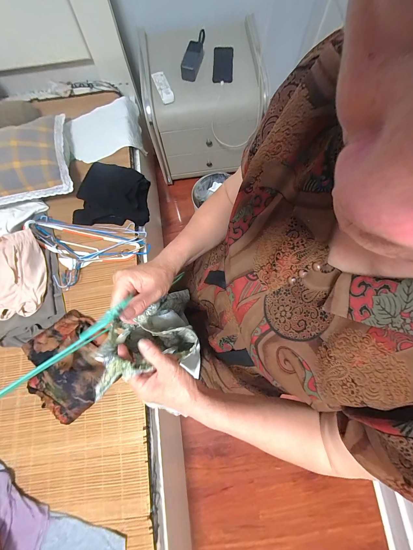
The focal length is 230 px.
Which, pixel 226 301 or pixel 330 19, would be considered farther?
pixel 330 19

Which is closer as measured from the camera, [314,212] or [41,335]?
[314,212]

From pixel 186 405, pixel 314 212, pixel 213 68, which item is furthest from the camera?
pixel 213 68

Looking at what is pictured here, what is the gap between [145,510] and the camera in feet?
1.88

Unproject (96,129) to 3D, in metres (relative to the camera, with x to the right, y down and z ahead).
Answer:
(-0.432, -0.570, 0.885)

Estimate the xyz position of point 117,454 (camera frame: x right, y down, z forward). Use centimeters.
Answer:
(-24.0, 48.4, 61.1)

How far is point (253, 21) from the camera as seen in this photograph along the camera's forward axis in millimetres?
881

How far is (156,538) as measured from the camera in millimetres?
570

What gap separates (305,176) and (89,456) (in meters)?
0.82

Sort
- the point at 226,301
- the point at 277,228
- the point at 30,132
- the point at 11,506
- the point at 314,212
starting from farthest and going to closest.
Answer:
1. the point at 30,132
2. the point at 11,506
3. the point at 226,301
4. the point at 277,228
5. the point at 314,212

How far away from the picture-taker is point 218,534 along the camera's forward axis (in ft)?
2.91

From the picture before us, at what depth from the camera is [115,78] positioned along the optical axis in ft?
3.12

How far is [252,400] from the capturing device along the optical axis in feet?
1.12

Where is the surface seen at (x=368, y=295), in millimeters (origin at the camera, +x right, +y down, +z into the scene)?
(133, 17, 186)

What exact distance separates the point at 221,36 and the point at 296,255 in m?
1.17

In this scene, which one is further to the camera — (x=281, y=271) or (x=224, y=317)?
(x=224, y=317)

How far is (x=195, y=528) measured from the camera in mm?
889

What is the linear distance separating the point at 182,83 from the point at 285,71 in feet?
1.85

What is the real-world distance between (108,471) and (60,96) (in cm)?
135.1

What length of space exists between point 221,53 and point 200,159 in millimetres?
397

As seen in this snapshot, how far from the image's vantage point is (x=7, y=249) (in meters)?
0.67

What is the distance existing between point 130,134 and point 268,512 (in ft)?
5.26

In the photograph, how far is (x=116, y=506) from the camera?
0.57 metres
